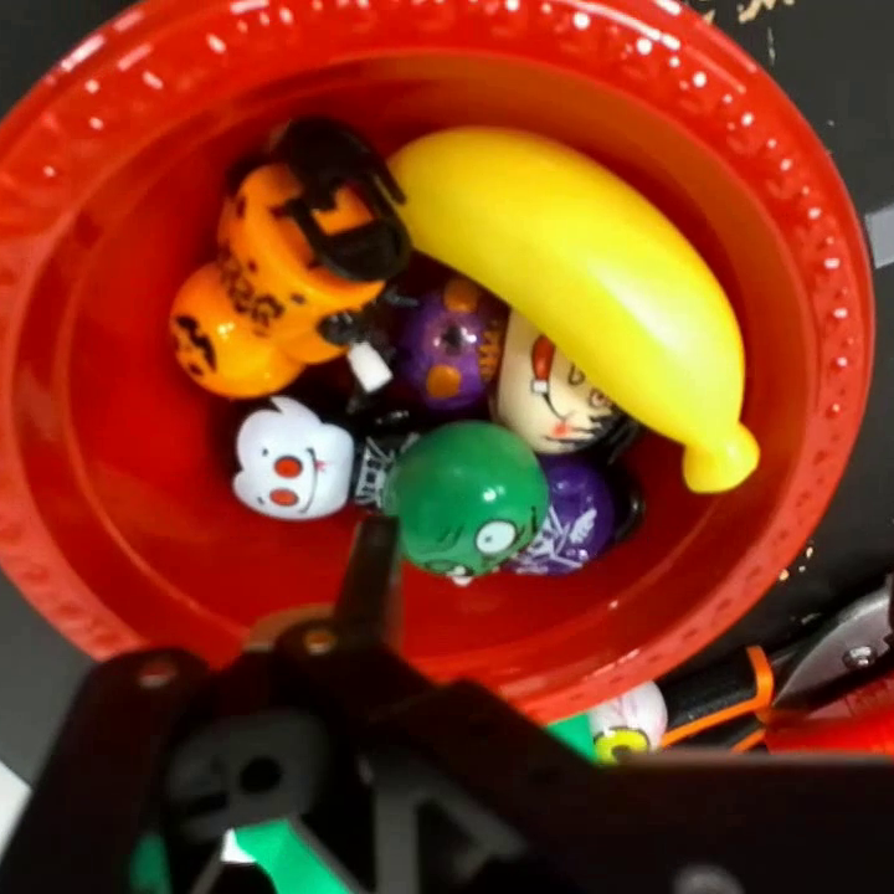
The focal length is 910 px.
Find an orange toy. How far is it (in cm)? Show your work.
Location: (266, 314)
Edge pixels: (219, 227), (364, 308)
Apparent size = √((364 − 219)² + (308 − 227)²) = 166 px
Actual size ≈ 2.9 cm
Depth = focal length × actual size / apparent size = 910 × 2.9 / 166 = 15.9 cm
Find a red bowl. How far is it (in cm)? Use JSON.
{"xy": [85, 438], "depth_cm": 18.1}
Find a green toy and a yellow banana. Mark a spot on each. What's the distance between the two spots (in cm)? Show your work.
Green toy: pixel (465, 486), depth ≈ 18.2 cm
Yellow banana: pixel (520, 212), depth ≈ 15.4 cm
Gap in the image plane ≈ 4.8 cm
Depth gap = 18.2 − 15.4 = 2.8 cm
Straight-line distance = √(gap in the image plane² + depth gap²) = √(4.8² + 2.8²) = 5.6 cm
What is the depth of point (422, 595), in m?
0.226
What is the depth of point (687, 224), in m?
0.164
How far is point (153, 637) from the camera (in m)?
0.191
